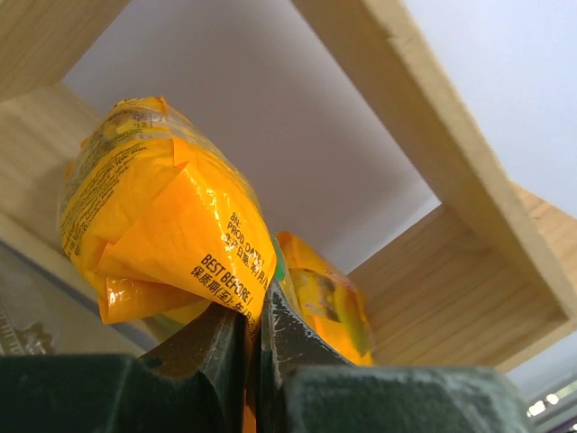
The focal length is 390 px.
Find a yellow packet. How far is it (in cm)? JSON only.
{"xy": [167, 241], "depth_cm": 9.9}
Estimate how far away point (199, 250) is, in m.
0.099
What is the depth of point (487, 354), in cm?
31.0
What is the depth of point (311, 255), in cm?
34.4
